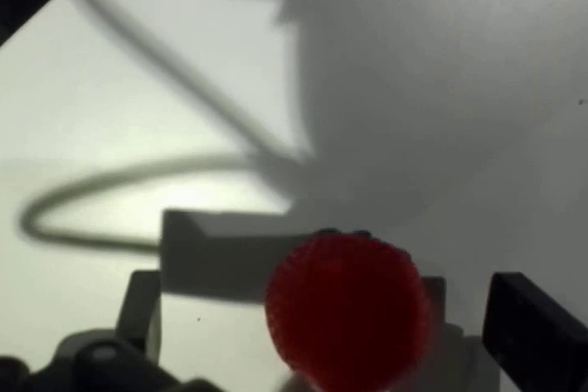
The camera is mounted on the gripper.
Operator: How far should the jaws open to grab the red ball at column 346, row 307? Measure in metres.
Robot: 0.046 m
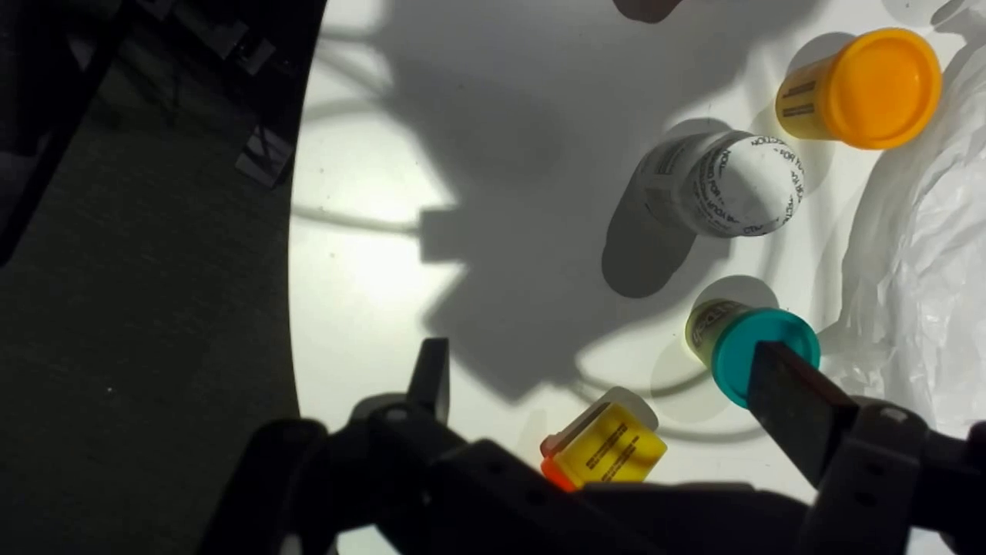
Operator: How far should the jaws open to grab the white bottle at column 720, row 179? Measure in metres.
Robot: 0.044 m
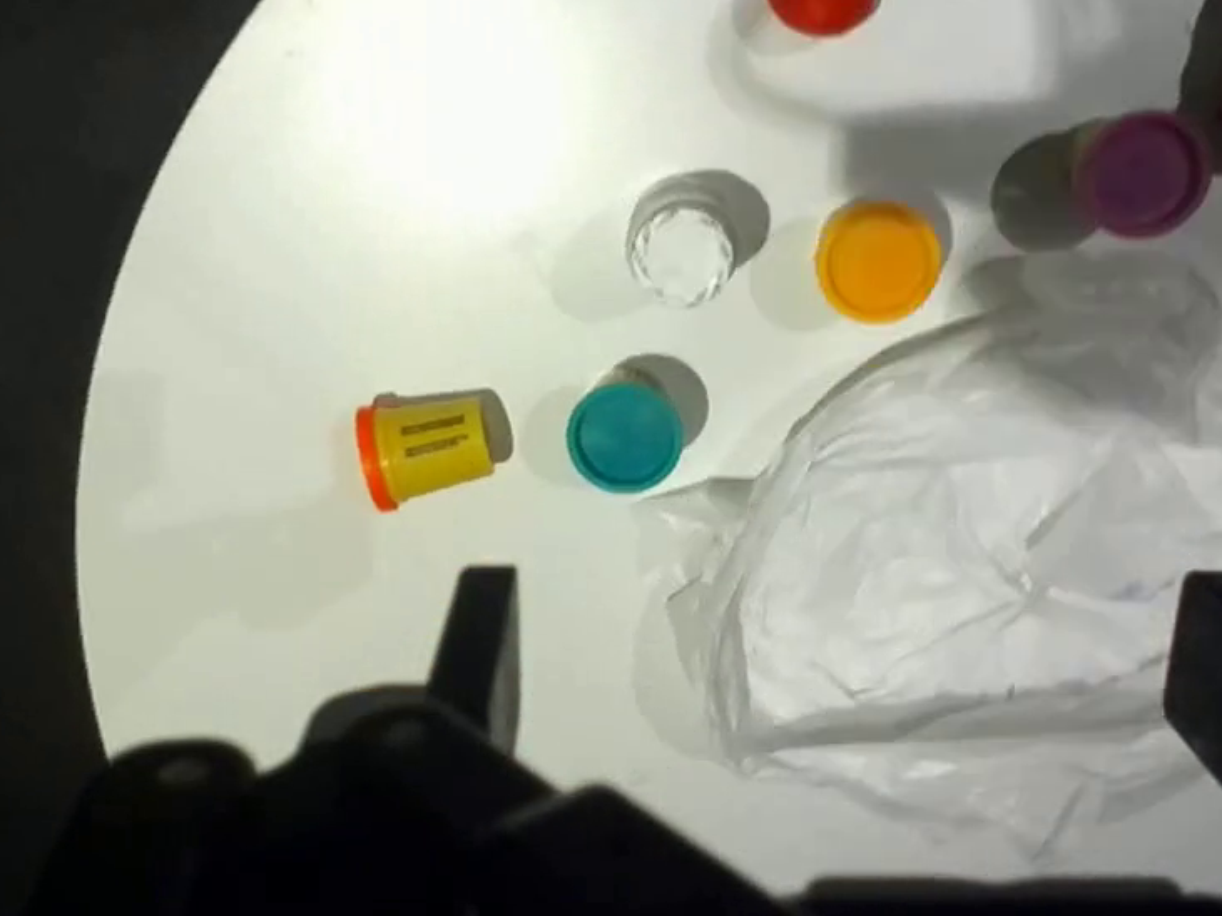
Operator: How far should the jaws open to grab the teal lid at column 624, row 423? Measure in metres.
Robot: 0.050 m
